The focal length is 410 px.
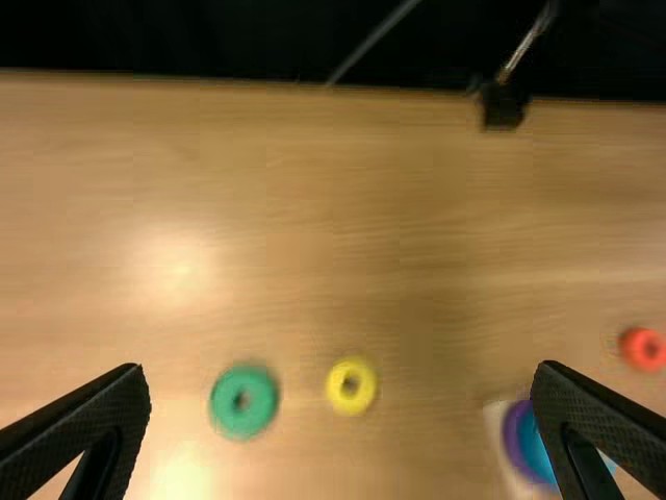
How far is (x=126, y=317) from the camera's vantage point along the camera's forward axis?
37.8cm

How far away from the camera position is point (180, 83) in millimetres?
470

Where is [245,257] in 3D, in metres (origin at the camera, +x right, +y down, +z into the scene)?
(-0.092, 0.010, 0.411)

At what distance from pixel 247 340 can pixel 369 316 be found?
0.121 m

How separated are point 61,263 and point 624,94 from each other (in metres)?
0.833

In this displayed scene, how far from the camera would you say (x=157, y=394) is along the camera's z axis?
0.360 meters

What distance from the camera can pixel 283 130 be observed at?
0.466 m

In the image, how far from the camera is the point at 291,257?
1.369ft

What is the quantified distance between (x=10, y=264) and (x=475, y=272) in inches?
18.12

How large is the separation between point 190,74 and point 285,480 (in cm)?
55.2

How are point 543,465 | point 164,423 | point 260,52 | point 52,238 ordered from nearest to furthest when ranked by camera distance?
point 543,465 → point 164,423 → point 52,238 → point 260,52

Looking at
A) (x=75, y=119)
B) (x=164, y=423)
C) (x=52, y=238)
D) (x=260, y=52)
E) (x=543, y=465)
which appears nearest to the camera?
(x=543, y=465)

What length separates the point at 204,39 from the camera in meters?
0.554

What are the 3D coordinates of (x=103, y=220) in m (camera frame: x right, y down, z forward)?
(-0.234, -0.028, 0.406)

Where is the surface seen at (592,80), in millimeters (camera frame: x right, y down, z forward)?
(407, -266, 639)

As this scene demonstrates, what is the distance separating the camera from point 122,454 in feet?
0.234

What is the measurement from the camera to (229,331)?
385 mm

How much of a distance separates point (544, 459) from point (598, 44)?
0.570m

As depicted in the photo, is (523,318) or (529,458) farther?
(523,318)

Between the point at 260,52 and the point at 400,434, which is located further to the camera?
the point at 260,52

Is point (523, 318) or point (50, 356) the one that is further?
point (523, 318)

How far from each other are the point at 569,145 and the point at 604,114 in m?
0.081

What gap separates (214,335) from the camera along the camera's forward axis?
38.3 cm
